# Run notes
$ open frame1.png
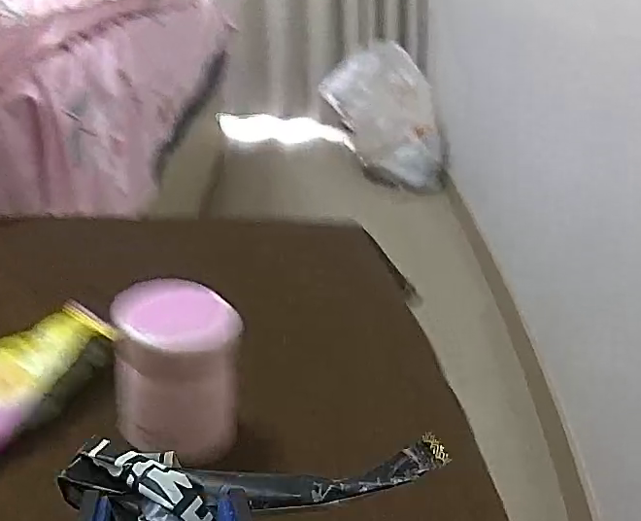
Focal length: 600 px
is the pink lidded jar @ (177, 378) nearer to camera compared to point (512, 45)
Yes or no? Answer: yes
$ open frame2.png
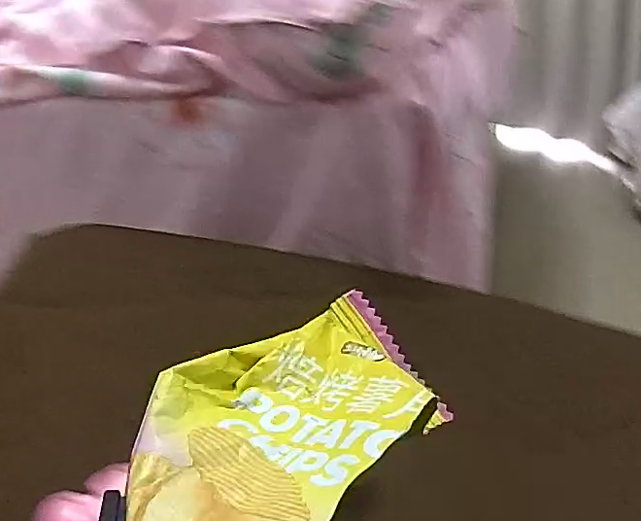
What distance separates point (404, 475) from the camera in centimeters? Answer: 25.2 centimetres
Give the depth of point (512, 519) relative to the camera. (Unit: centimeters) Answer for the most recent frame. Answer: 23.7 centimetres
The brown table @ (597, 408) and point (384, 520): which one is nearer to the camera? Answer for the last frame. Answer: point (384, 520)
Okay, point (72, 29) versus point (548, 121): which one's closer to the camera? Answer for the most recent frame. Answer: point (72, 29)
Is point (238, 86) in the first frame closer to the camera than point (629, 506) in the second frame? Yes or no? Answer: no
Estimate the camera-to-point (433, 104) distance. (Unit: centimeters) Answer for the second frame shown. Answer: 47.7 centimetres
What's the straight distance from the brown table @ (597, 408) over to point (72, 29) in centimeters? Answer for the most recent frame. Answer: 52.7 centimetres
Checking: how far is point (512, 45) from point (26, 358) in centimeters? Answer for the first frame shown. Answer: 127.1 centimetres
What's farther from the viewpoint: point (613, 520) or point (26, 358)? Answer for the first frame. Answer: point (613, 520)
